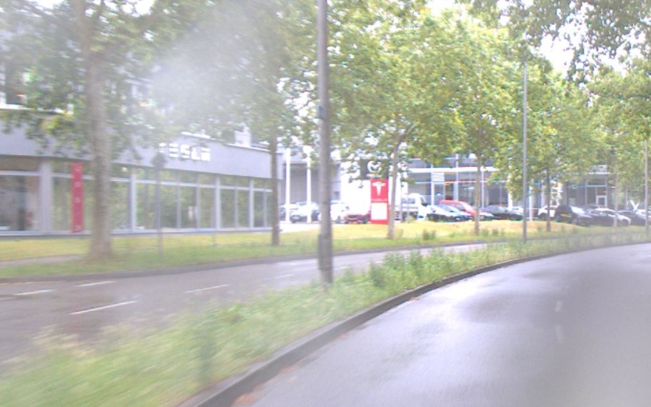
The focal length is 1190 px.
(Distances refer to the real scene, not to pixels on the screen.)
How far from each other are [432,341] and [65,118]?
95.2 ft

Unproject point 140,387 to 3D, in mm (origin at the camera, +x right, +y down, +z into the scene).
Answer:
(-1335, 1275, 8857)

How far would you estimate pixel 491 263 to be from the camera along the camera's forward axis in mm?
38999

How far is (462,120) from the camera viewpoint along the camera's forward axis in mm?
73843

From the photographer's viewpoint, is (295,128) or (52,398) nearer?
(52,398)

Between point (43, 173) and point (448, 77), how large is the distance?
71.8 feet

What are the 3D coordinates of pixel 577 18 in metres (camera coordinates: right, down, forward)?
(7.53, -5.32, 35.27)

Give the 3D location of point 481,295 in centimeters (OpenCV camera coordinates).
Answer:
(322, 181, 2457)

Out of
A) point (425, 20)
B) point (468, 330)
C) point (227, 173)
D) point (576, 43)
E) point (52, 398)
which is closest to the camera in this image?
point (52, 398)

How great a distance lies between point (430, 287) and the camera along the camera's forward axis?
87.1 feet

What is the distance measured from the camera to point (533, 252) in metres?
48.9

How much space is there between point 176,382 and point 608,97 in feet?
125

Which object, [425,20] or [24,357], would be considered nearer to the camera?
[24,357]

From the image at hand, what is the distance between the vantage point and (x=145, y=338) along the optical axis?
11743 millimetres

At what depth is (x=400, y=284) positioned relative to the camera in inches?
949

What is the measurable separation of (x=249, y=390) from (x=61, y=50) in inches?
1199

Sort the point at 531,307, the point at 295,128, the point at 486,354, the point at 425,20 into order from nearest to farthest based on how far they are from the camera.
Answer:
1. the point at 486,354
2. the point at 531,307
3. the point at 295,128
4. the point at 425,20

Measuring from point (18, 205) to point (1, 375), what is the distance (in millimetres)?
42648

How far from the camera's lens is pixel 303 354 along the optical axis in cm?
1329

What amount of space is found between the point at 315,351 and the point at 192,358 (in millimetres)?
3280

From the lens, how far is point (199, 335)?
39.5 ft

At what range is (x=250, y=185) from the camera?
70530 mm

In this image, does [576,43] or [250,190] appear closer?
[576,43]
